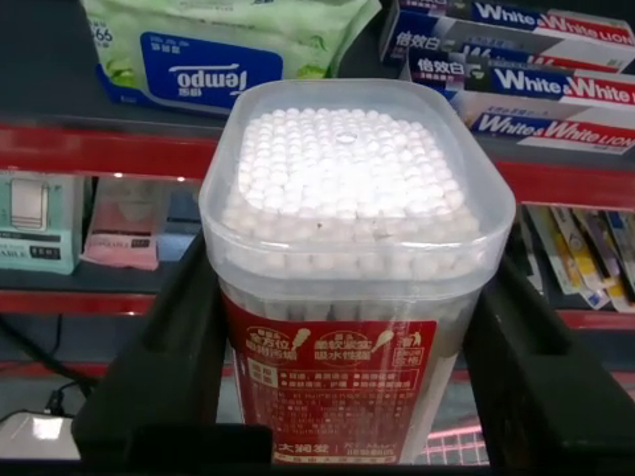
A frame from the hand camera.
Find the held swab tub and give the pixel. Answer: (x=356, y=251)
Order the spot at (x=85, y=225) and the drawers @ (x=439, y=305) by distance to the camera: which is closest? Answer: no drawers in this image
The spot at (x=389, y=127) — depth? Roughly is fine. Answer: roughly 11 centimeters
